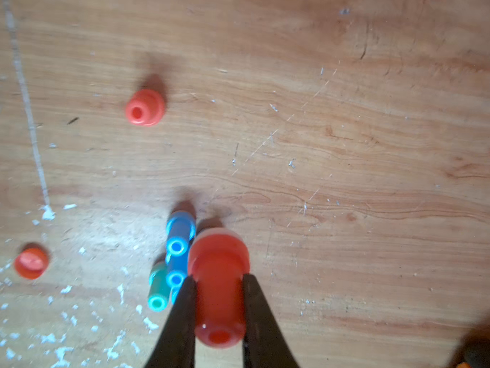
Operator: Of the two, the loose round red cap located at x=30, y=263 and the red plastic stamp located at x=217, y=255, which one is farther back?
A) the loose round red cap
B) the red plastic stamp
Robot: A
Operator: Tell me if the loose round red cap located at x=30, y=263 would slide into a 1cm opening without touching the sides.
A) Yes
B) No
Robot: B
